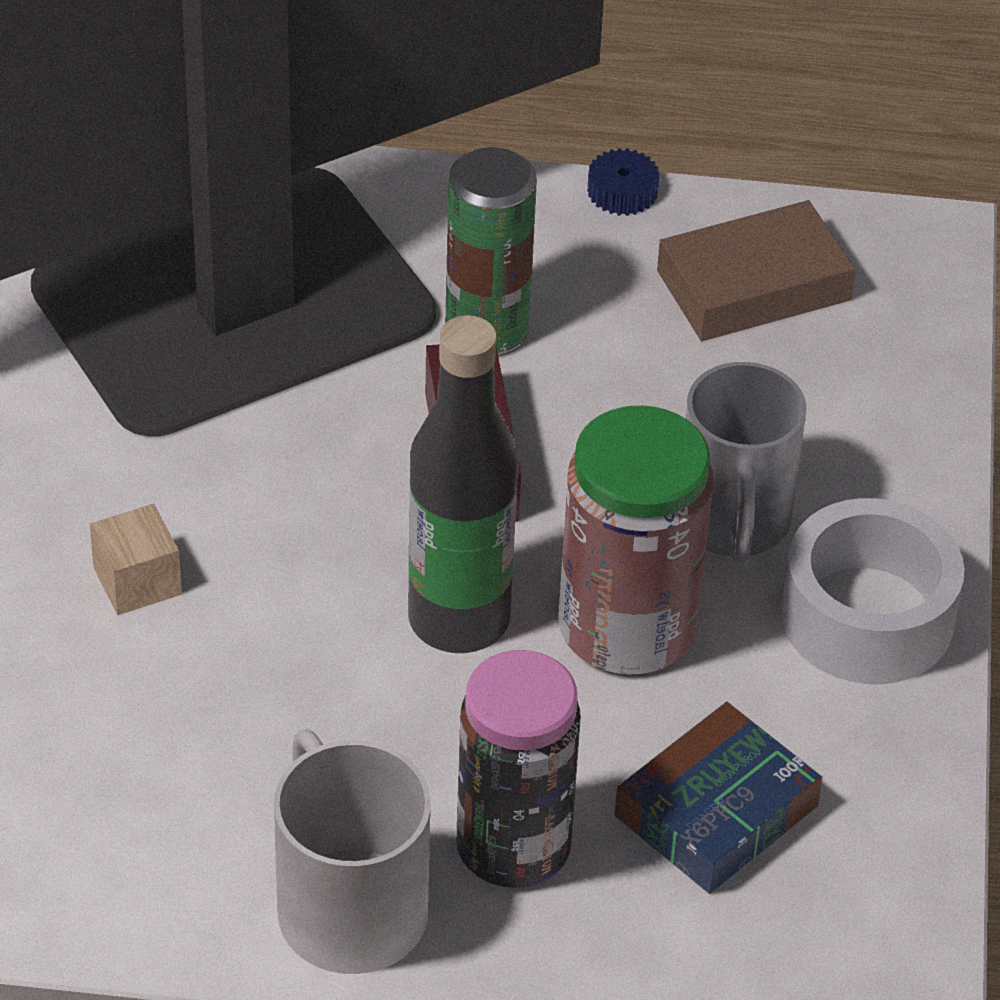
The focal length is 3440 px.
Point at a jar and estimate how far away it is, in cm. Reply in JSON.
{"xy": [635, 539], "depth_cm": 188.9}
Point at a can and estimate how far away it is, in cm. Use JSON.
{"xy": [491, 241], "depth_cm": 207.4}
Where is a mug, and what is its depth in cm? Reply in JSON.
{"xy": [749, 453], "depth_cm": 197.9}
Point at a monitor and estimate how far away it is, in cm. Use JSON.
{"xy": [228, 154], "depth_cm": 203.8}
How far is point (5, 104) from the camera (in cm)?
195.6
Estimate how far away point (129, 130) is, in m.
2.02
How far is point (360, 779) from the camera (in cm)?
184.2
